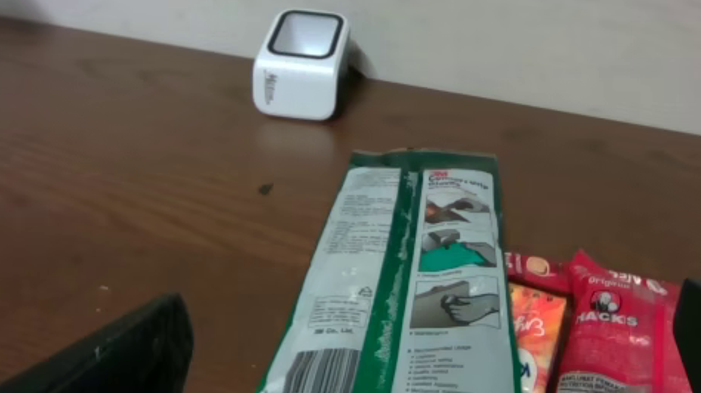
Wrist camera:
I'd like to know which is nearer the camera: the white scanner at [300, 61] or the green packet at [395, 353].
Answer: The green packet
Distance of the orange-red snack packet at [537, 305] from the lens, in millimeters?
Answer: About 287 mm
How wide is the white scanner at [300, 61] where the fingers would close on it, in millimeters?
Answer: About 93 mm
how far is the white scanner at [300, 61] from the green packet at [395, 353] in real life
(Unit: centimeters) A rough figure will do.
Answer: About 34 cm
